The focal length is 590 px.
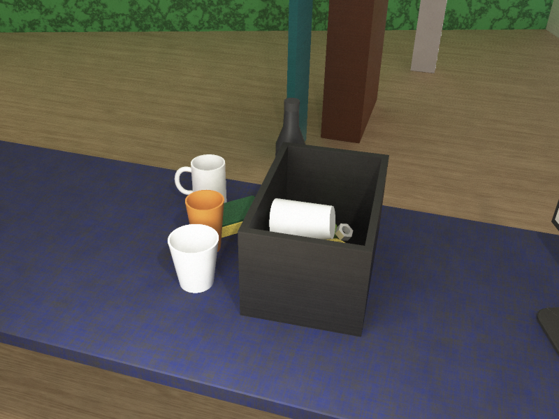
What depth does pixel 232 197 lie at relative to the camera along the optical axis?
4.155 feet

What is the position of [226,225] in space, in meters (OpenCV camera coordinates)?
(-0.102, 0.032, 1.136)

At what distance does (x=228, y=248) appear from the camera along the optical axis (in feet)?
3.665

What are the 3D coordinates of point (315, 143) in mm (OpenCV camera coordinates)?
(174, -319, 2844)

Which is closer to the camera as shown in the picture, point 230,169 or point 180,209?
point 180,209

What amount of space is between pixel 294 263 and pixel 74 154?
77.0 cm

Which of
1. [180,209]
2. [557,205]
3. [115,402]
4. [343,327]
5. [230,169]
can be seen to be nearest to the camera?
[343,327]

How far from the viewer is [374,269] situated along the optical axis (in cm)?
107.5

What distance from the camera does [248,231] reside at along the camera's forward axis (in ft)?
2.873

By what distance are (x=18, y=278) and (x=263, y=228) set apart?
0.443 metres

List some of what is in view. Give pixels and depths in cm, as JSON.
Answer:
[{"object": "mug", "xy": [205, 177], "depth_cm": 117.5}, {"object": "nut", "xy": [346, 230], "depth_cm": 102.2}, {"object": "cup", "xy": [207, 216], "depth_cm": 104.0}]

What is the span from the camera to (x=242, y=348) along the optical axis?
2.980ft

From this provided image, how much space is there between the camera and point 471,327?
3.136ft

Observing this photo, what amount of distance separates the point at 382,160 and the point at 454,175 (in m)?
1.656

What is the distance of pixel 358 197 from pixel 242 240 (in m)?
0.332

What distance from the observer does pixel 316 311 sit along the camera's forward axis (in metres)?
0.926

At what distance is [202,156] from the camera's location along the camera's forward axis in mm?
1222

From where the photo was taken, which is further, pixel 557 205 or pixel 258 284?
pixel 557 205
